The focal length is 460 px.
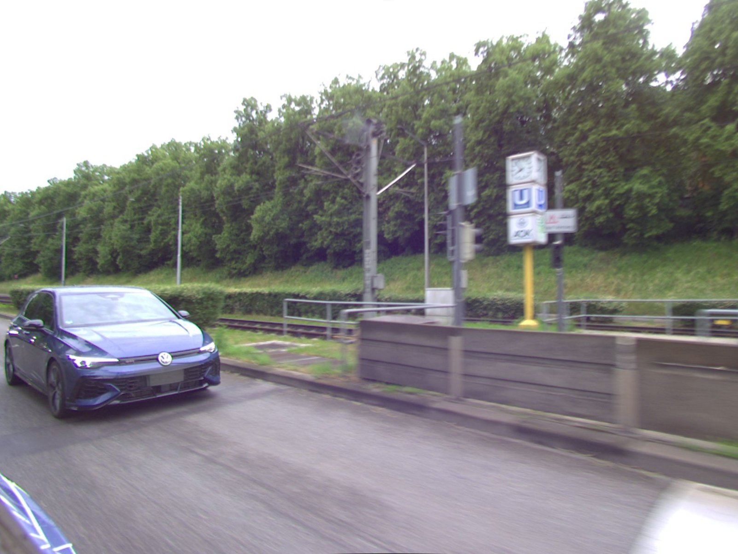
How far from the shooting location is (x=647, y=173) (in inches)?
1012

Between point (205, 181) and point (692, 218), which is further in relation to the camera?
point (205, 181)

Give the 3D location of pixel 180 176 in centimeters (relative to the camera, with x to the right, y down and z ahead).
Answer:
(-2271, -1174, 5668)

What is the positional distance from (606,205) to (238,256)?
34572 millimetres

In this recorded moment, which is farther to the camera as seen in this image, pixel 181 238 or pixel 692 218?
pixel 181 238

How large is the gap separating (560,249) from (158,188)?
5524cm

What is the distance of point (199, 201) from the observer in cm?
5326

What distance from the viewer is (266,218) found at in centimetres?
4200

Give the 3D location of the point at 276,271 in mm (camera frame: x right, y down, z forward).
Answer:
(-8868, -532, 44754)

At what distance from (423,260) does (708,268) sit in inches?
711

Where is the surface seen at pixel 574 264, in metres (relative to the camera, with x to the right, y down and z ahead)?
(12.64, -0.73, 27.67)

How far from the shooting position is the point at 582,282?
1019 inches

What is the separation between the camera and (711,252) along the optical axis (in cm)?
2397

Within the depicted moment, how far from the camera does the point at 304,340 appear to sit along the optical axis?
396 inches

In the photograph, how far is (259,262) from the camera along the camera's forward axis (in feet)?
154

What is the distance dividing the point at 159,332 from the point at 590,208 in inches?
1047

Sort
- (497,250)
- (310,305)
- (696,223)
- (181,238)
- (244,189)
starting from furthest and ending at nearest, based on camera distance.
1. (181,238)
2. (244,189)
3. (696,223)
4. (497,250)
5. (310,305)

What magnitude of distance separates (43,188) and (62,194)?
6438 millimetres

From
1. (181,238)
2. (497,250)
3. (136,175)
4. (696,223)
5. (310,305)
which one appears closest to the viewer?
(310,305)

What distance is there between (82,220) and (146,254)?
2159 centimetres

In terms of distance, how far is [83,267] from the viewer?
226 ft

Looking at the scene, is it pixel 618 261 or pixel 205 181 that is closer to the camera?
pixel 618 261

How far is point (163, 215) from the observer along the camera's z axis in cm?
5656
